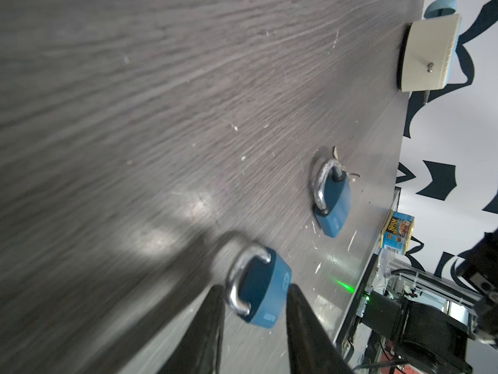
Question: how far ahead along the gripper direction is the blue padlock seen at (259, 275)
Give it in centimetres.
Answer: approx. 2.0 cm

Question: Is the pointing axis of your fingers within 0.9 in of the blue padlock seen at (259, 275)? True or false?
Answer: true

